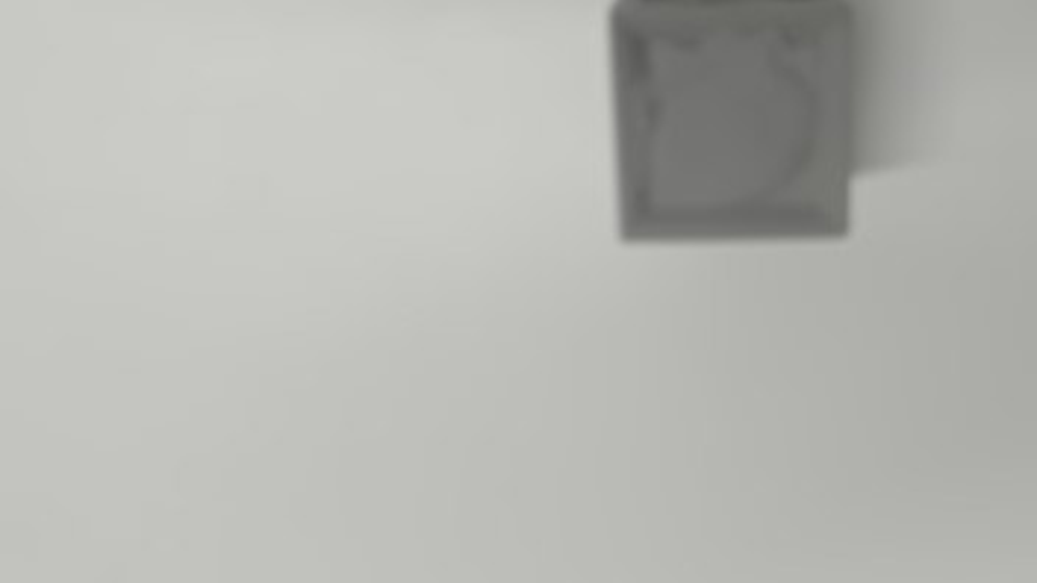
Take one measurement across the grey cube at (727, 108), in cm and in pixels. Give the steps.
Physical span ~ 5.3 cm
Endpoints: (617, 108), (849, 108)
Span in pixels = 849 - 617 = 232 px
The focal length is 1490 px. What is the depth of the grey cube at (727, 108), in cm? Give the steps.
Depth = focal length * physical span / span in pixels = 1490 * 5.3 / 232 = 34.0 cm
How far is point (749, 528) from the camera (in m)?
0.425
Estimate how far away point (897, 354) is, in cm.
41.0
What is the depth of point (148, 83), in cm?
39.1
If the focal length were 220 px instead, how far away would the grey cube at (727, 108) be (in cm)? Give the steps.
Depth = focal length * physical span / span in pixels = 220 * 5.3 / 232 = 5.0 cm
